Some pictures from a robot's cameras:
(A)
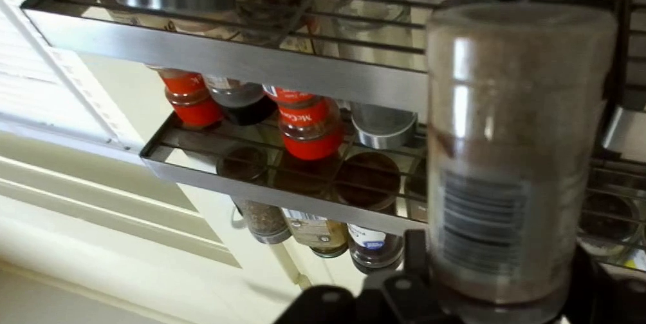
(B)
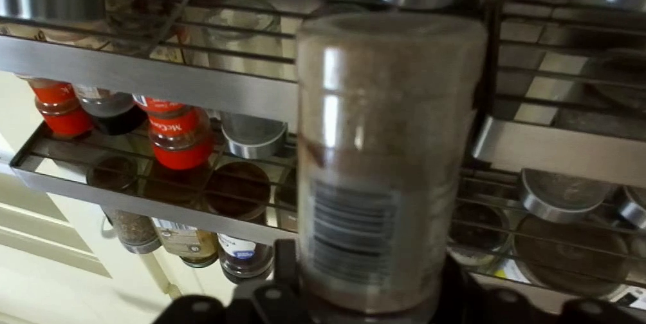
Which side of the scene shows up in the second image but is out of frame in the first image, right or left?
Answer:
Right
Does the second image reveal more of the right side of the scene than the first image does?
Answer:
Yes
